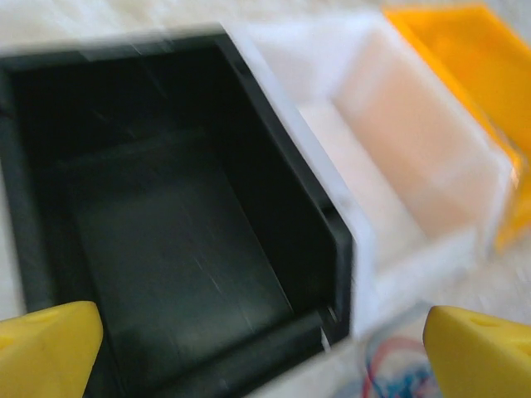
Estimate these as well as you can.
Would turning the camera left swing it away from or toward the yellow bin at (473, 51)?
Options: away from | toward

away from

Would panning the wrist camera slightly right bring the white bin at (421, 169) nearer the image centre?
Options: no | yes

yes

